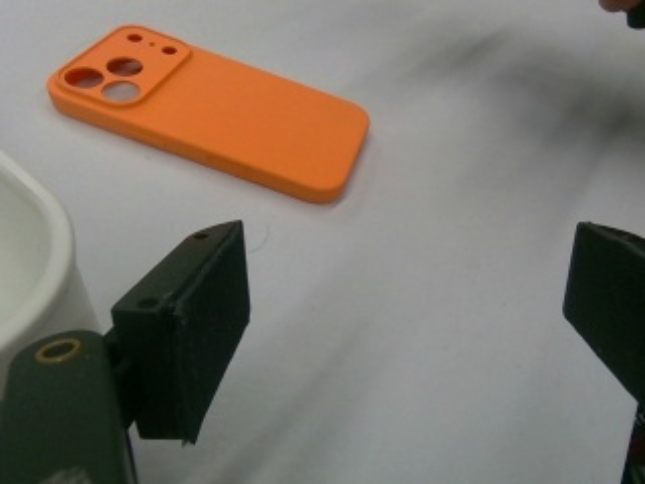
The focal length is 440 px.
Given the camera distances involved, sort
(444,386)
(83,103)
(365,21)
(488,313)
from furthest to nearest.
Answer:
(365,21) > (83,103) > (488,313) > (444,386)

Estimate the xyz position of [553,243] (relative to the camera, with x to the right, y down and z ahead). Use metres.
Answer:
(0.127, 0.001, 0.229)

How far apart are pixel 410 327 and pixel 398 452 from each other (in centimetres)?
5.1

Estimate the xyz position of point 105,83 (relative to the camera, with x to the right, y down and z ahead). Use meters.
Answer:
(-0.107, -0.078, 0.226)

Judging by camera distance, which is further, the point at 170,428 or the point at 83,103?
the point at 83,103

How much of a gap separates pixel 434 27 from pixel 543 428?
0.310m

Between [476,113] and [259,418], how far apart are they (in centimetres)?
23.7

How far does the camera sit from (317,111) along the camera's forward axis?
244mm

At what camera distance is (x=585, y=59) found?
36.4 centimetres

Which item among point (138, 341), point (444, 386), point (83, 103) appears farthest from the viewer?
point (83, 103)

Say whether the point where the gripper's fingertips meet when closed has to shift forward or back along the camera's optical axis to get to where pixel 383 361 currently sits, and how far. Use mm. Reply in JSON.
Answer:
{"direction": "forward", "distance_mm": 62}

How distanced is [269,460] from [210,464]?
19mm

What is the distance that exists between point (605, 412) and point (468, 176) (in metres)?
0.138

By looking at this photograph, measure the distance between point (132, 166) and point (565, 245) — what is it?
0.744ft

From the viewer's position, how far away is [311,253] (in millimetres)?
200

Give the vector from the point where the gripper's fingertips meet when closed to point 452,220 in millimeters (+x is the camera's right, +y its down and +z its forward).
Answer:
(49, -19, 115)

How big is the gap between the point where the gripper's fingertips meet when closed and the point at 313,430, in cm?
7.7

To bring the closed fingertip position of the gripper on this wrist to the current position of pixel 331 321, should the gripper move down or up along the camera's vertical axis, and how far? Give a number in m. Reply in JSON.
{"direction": "down", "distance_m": 0.025}

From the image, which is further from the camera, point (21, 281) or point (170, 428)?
point (21, 281)

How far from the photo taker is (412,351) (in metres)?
0.179

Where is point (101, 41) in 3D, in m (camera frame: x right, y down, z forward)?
(-0.118, -0.108, 0.245)

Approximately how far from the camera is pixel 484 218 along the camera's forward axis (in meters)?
0.232

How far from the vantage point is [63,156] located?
211 millimetres

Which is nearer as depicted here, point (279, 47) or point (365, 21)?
point (279, 47)

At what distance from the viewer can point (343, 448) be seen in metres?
0.153

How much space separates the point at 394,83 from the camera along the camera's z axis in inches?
11.52

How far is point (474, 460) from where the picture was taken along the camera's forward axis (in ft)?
0.515
